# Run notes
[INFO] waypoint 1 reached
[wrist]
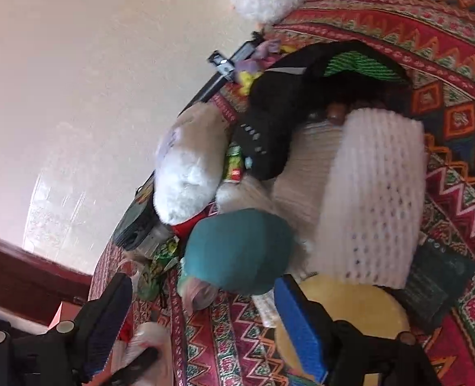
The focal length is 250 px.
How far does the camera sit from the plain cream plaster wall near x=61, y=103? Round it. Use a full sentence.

The plain cream plaster wall near x=61, y=103 appears at a camera distance of 50 cm.

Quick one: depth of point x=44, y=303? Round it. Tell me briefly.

Point x=44, y=303 appears at a camera distance of 125 cm.

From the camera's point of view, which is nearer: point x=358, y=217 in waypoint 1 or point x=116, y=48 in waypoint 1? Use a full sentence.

Of point x=116, y=48 in waypoint 1 and point x=358, y=217 in waypoint 1, the one nearer the lens is point x=358, y=217 in waypoint 1.

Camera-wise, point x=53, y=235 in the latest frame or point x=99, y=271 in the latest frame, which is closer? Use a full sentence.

Out of point x=53, y=235 in the latest frame and point x=99, y=271 in the latest frame, closest to the camera is point x=99, y=271 in the latest frame.

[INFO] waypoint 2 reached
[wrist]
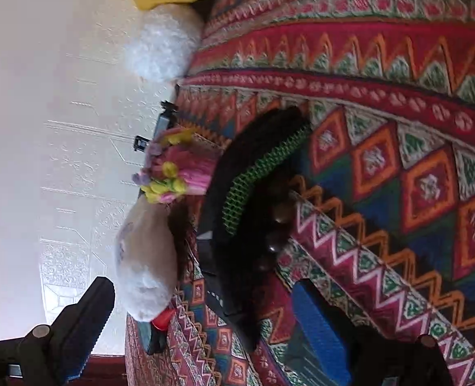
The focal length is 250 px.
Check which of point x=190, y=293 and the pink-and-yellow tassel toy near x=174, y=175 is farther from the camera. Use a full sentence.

Of point x=190, y=293 and the pink-and-yellow tassel toy near x=174, y=175, the more distant from the viewpoint is point x=190, y=293.

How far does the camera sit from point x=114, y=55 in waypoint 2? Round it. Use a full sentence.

Measured from the camera, point x=114, y=55 in waypoint 2 is 46 cm away.

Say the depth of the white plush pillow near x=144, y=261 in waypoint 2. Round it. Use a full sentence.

The white plush pillow near x=144, y=261 in waypoint 2 is at a depth of 27 cm.

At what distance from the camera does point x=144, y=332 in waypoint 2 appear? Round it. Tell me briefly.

The depth of point x=144, y=332 in waypoint 2 is 34 cm.

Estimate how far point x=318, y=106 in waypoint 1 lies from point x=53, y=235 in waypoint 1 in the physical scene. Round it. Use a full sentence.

The distance of point x=53, y=235 in waypoint 1 from point x=318, y=106 in waypoint 1 is about 98 cm.

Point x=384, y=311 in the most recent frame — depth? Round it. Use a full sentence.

The distance between the lens and point x=384, y=311 in the most recent frame is 10 cm.

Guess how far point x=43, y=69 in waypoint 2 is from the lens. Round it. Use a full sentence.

The distance from the camera to point x=43, y=69 in waypoint 2 is 38 cm.

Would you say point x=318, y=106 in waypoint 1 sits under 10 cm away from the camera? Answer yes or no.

no

